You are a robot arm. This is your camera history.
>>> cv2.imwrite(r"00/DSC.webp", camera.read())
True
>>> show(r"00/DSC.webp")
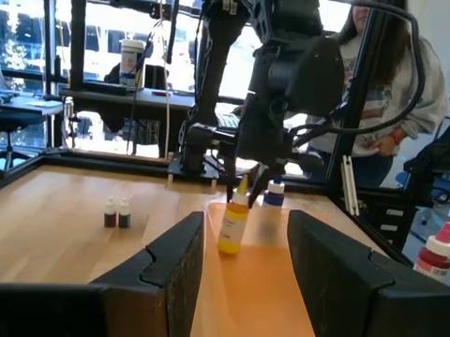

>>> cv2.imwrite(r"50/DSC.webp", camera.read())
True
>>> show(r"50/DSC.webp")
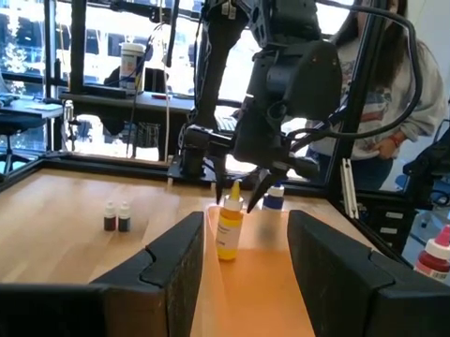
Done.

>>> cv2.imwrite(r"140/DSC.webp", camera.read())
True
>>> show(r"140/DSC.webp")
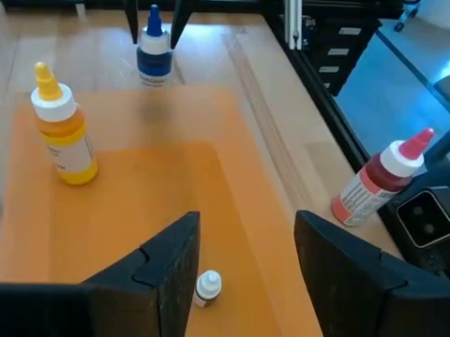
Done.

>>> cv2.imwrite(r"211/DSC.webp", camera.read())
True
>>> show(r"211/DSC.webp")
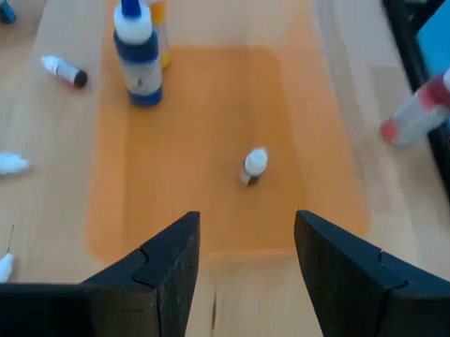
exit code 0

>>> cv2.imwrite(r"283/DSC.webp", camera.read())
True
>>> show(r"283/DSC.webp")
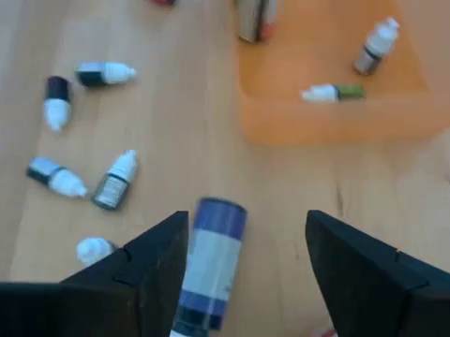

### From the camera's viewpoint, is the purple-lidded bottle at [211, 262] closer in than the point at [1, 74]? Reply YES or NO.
YES

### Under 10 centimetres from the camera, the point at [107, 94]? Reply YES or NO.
NO

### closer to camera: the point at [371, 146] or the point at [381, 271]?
the point at [381, 271]

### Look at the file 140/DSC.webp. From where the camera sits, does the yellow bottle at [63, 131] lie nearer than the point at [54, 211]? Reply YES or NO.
YES

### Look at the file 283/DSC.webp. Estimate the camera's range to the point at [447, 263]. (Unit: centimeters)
21.4 centimetres

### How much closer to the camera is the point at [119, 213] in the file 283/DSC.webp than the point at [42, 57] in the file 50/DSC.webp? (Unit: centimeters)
292.6 centimetres

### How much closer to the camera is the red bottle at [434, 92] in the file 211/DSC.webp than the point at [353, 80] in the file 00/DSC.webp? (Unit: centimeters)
47.7 centimetres

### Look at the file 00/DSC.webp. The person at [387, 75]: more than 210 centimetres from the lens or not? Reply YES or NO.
NO

